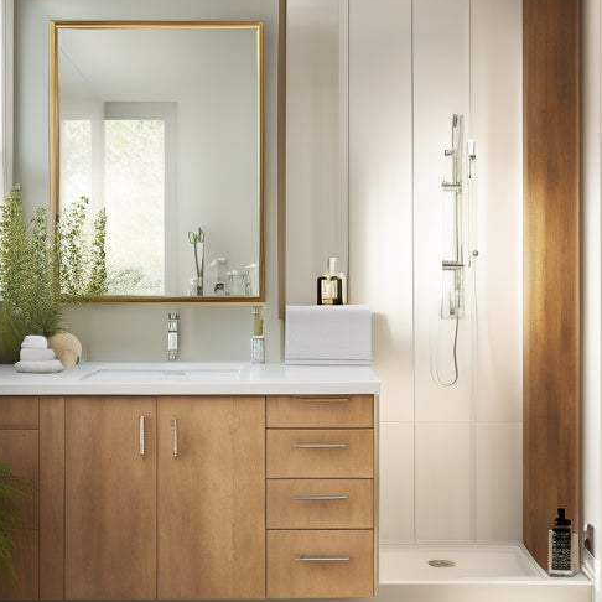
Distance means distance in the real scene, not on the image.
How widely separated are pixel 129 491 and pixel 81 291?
3.40 ft

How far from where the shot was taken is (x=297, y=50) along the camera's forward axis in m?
4.04

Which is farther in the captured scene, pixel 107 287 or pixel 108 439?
pixel 107 287

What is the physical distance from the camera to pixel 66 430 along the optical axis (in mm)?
3277

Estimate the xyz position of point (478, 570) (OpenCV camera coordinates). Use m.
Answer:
(0.69, 1.05, 3.89)

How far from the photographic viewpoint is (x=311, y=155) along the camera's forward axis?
407cm

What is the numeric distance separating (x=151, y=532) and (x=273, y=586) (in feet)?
1.44

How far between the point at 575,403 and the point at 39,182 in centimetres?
231

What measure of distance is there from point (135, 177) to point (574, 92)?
176 centimetres

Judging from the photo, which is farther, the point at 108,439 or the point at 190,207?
the point at 190,207

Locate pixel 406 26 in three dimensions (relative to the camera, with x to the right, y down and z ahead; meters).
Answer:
(0.43, -1.12, 4.04)

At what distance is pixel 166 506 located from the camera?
10.8ft

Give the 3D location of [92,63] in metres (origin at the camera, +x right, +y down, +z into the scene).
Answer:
(-0.85, -0.97, 4.04)

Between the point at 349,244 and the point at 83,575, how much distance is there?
165cm

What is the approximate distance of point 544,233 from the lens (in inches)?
151

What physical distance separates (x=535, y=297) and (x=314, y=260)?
2.95 ft

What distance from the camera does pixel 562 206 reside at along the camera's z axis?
3750mm

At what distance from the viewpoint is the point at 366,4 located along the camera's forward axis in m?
4.03

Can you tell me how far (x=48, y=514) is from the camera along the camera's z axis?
10.7 ft

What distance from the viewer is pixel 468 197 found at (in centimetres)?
406
